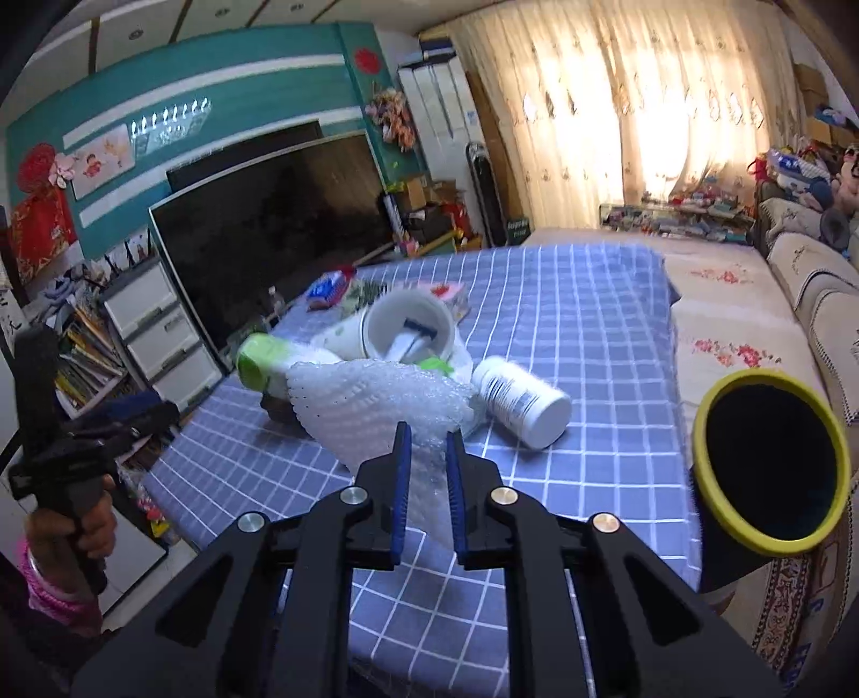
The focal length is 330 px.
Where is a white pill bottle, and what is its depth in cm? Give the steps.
Position in the image: (523, 400)
Edges: (504, 425), (533, 375)
Apparent size = √((533 - 504)² + (425 - 375)²) = 58 px
Real size ≈ 4.4 cm
Depth = focal length × real size / apparent size = 330 × 4.4 / 58 = 25.0 cm
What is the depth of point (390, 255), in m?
2.07
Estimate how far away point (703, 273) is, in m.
1.28
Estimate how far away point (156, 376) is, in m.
1.06
